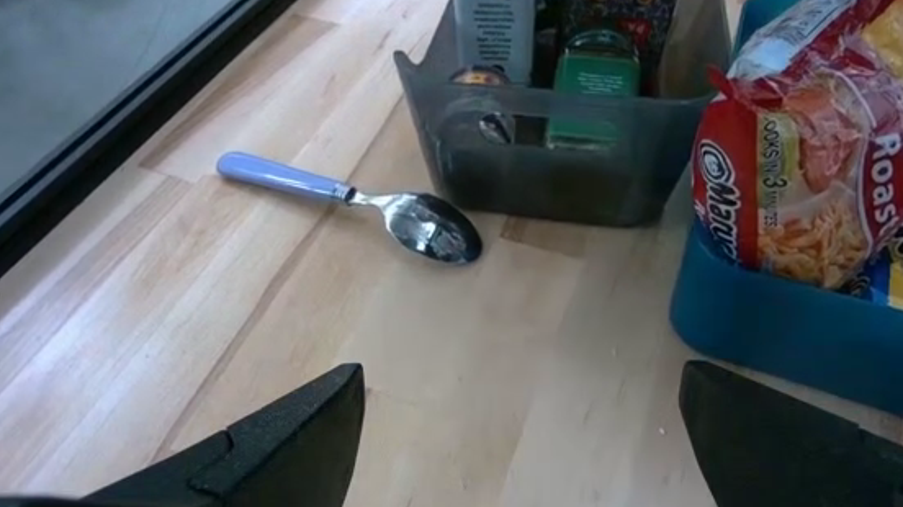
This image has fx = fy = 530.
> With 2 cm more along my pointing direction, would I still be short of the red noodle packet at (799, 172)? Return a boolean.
True
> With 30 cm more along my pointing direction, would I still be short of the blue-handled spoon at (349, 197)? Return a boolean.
False
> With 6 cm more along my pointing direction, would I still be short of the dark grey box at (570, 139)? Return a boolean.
True
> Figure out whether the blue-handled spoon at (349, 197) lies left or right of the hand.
Left
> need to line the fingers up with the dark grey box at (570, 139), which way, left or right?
Right
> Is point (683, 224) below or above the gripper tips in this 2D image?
Above
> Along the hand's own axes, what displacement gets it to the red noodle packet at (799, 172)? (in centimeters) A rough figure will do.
Right: 8 cm, up: 4 cm and forward: 5 cm
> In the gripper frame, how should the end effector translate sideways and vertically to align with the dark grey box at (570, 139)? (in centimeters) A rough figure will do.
Right: 3 cm and up: 4 cm
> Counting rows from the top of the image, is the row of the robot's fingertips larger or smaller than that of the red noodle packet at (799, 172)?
Larger
